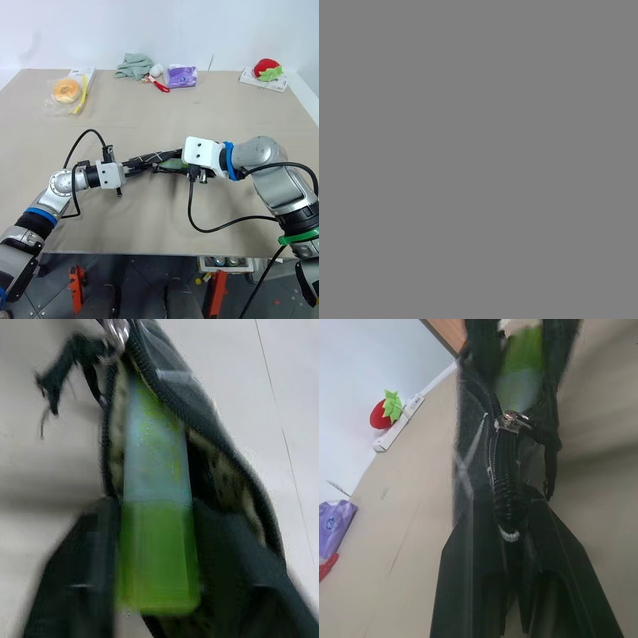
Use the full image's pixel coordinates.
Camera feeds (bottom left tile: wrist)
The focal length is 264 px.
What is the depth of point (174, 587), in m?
0.08
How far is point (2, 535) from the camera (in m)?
0.13
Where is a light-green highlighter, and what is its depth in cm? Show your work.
Pixel: (156, 519)
Endpoints: (158, 614), (162, 406)
Span in pixels = sqrt((162 - 158)^2 + (614 - 406)^2) = 208 px
True span ≈ 7.5 cm
Depth = focal length * true span / span in pixels = 264 * 7.5 / 208 = 9.5 cm
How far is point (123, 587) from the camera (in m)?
0.08
